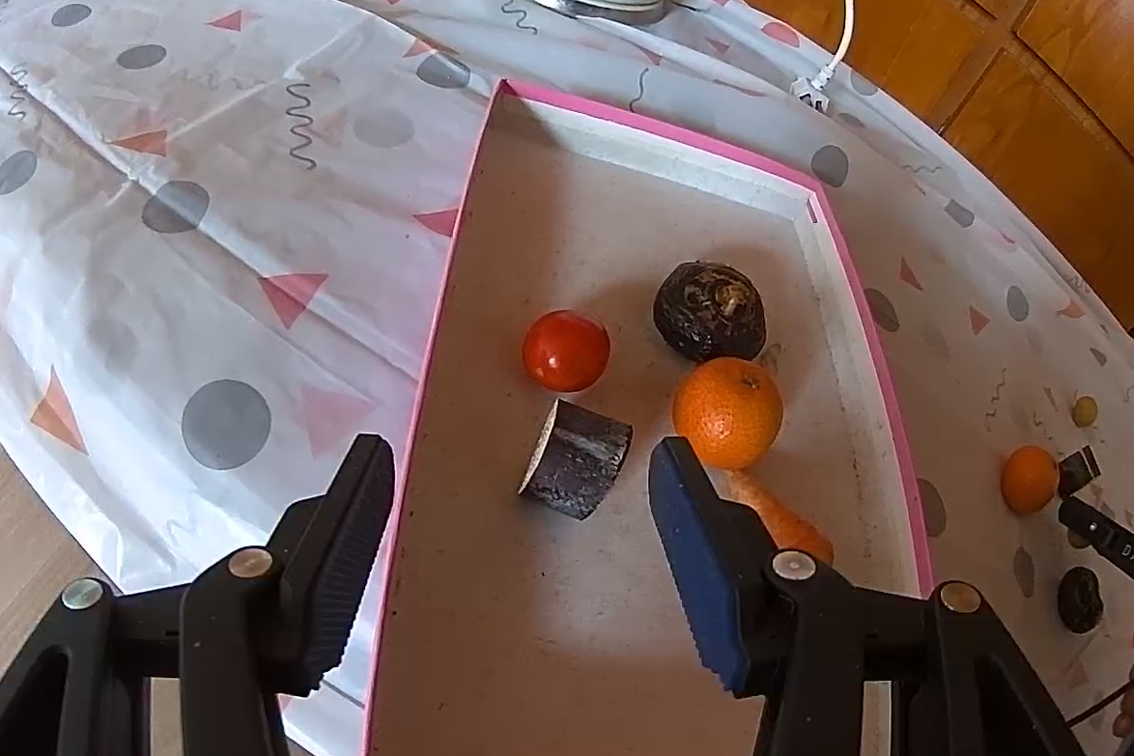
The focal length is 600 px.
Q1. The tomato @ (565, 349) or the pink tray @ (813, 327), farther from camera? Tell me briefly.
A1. It would be the pink tray.

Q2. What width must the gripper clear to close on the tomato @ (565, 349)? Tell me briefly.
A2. I'd estimate 3.0 centimeters.

